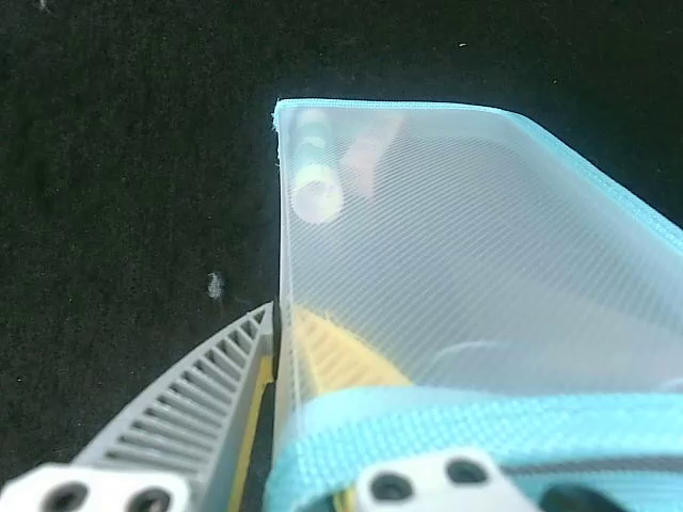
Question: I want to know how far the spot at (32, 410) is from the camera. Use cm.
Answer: I'd estimate 23.4 centimetres.

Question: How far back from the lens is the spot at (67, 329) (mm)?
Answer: About 239 millimetres.

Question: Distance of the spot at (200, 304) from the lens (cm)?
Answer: About 24.2 centimetres from the camera.

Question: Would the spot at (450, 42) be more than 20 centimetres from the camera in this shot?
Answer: Yep

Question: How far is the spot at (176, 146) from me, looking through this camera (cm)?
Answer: Close to 25.2 centimetres.

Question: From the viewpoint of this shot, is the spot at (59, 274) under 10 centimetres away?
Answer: Nope

